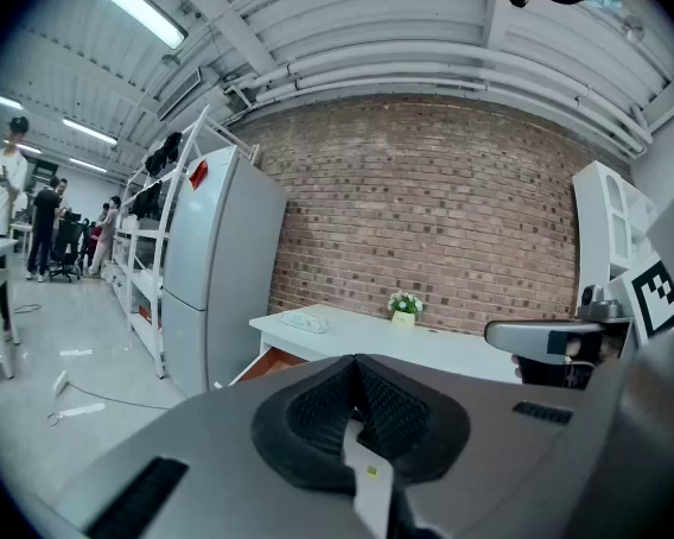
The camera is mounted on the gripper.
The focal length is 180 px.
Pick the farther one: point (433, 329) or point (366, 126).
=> Point (366, 126) is further.
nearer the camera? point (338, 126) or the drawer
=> The drawer is the nearer one.
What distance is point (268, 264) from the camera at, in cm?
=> 119.7 centimeters.
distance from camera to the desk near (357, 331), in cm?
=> Its depth is about 75.5 centimeters.
